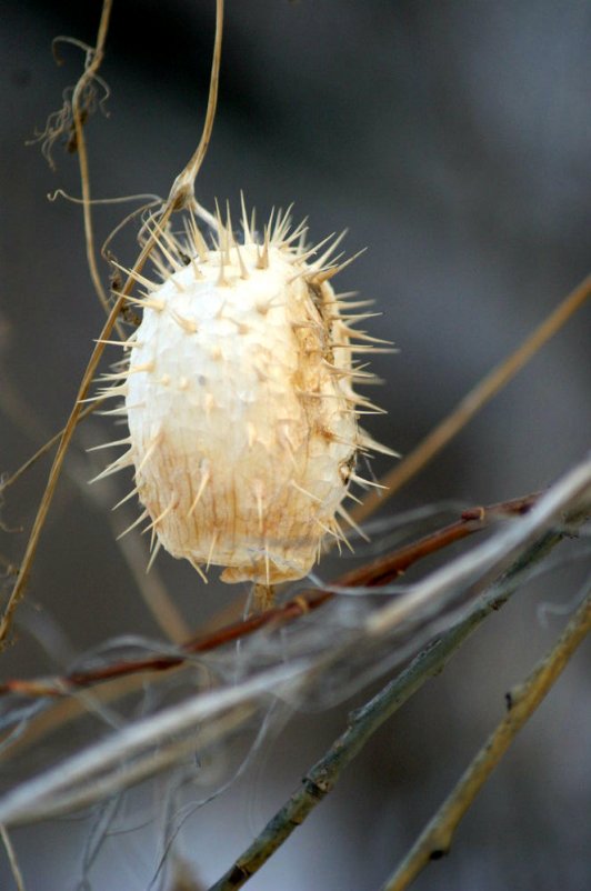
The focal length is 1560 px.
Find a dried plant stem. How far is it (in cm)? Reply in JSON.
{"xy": [372, 722], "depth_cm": 18.8}
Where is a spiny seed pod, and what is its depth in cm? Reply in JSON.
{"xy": [243, 401], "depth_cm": 19.3}
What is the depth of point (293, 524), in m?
0.201
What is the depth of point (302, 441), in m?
0.198
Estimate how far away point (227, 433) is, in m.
0.193
